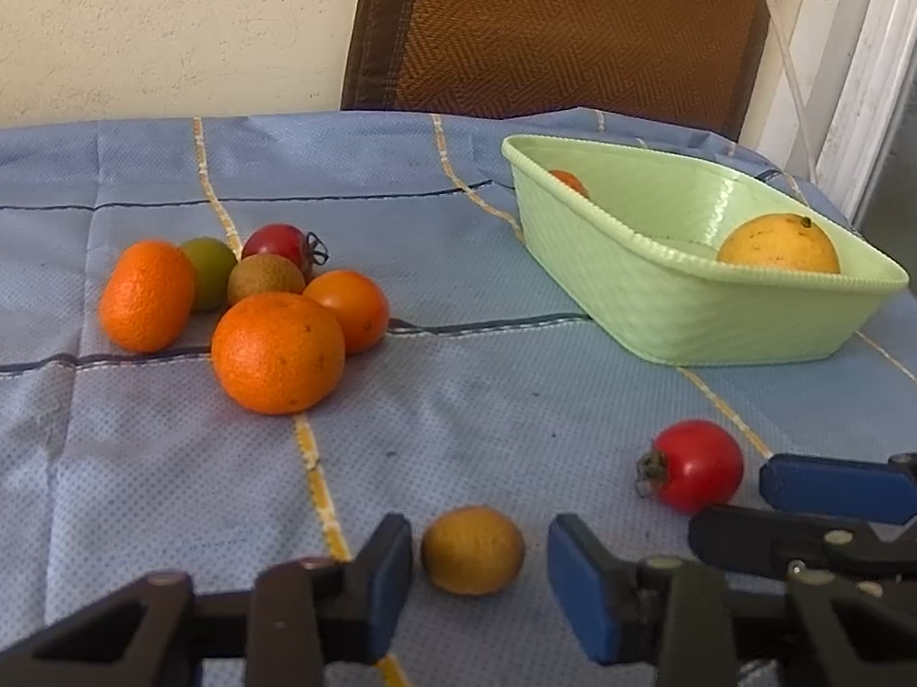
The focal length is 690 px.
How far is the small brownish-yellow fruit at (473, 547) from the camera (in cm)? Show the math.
True size ≈ 2.1 cm
Edges: (473, 506), (473, 597)
Apparent size = 597 - 506 = 91 px
Distance = focal length * true size / apparent size = 690 * 2.1 / 91 = 15.9 cm
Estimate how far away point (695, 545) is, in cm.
18.6
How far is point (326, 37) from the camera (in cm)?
41.5
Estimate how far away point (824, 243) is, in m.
0.293
